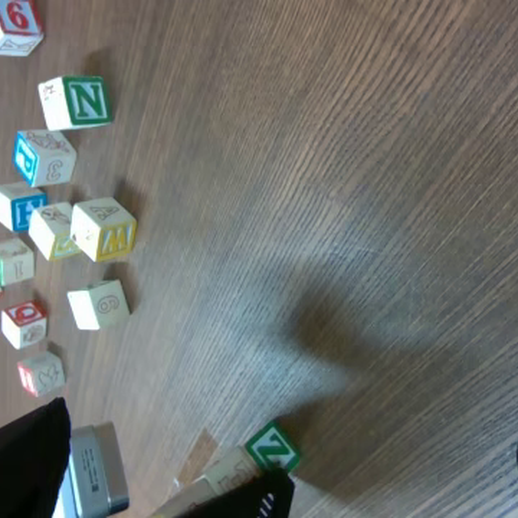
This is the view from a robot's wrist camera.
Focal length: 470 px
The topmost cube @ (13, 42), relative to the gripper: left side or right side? left
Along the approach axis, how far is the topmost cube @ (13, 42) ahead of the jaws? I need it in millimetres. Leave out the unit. 286
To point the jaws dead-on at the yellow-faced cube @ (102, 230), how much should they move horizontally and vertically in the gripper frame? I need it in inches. left: 5.0, then down: 1.5
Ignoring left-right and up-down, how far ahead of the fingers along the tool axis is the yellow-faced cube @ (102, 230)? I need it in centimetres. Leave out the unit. 21.2
